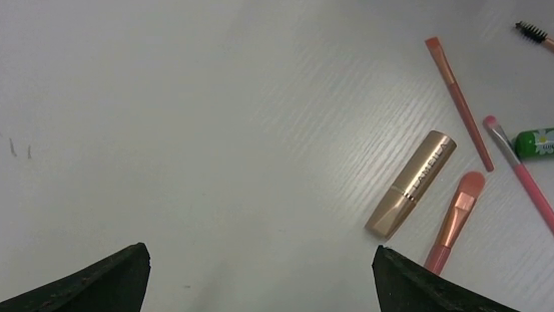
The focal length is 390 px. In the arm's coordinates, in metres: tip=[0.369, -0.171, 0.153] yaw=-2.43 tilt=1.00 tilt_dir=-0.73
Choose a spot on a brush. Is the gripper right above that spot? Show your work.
Brush: pixel (527, 29)
Spot straight below the gripper: (307, 252)
Offset right in the image ≈ 0.158 m
Offset up in the image ≈ 0.152 m
Image right, in the arm's axes = (cos(yaw), sin(yaw)) = (cos(-2.43), sin(-2.43)) = (-0.757, -0.653)
Image up, in the arm's axes = (-sin(yaw), cos(yaw)) = (0.653, -0.757)
Move = offset right × image right + offset up × image up = 0.158 × (-0.757, -0.653) + 0.152 × (0.653, -0.757) = (-0.020, -0.218) m
Target = tip + move = (0.369, -0.171) + (-0.020, -0.218) = (0.349, -0.389) m
Length of the move = √((-0.020)² + (-0.218)²) = 0.219 m
Lined up (within 0.02 m)? 0.219 ≥ 0.02, so no
